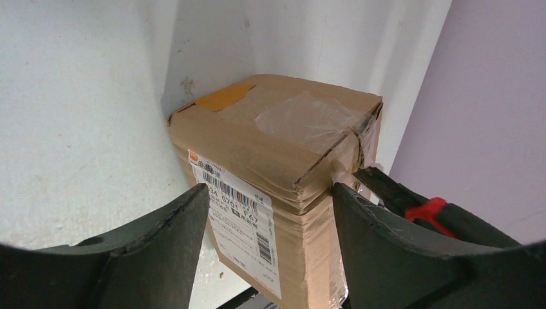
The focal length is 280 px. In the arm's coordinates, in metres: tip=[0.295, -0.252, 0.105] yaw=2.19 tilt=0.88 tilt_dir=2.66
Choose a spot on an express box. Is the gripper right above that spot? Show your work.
Express box: pixel (277, 135)
Going straight down, the gripper lands at: (270, 188)
Offset right in the picture ≈ 0.018 m
Offset up in the picture ≈ 0.020 m
Picture right, in the arm's axes = (cos(yaw), sin(yaw)) = (cos(2.19), sin(2.19)) = (-0.580, 0.814)
Picture up, in the arm's axes = (-sin(yaw), cos(yaw)) = (-0.814, -0.580)
Move = offset right × picture right + offset up × picture up = 0.018 × (-0.580, 0.814) + 0.020 × (-0.814, -0.580) = (-0.027, 0.003) m
Target = tip + move = (0.295, -0.252) + (-0.027, 0.003) = (0.268, -0.249) m
Length of the move = √((-0.027)² + 0.003²) = 0.027 m
Lined up (within 0.02 m)? 0.027 ≥ 0.02, so no
